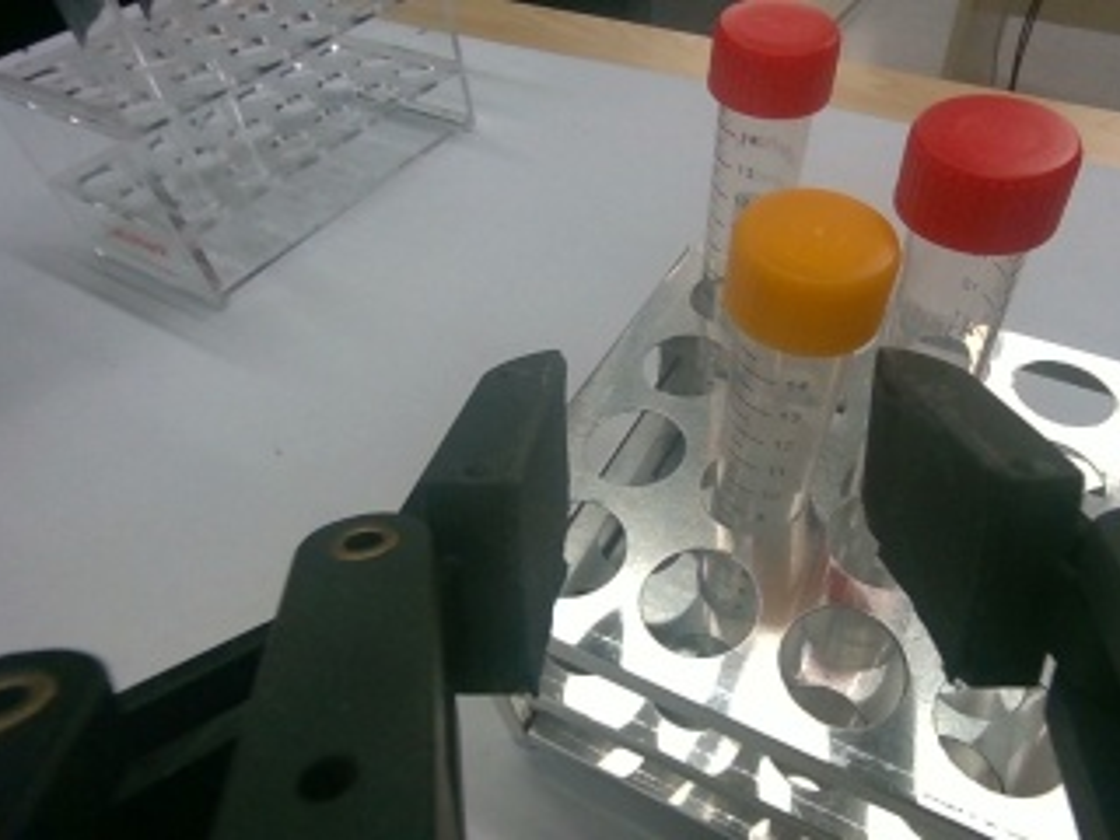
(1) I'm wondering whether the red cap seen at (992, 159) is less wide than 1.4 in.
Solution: Yes
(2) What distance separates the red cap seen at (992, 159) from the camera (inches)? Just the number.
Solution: 3.6
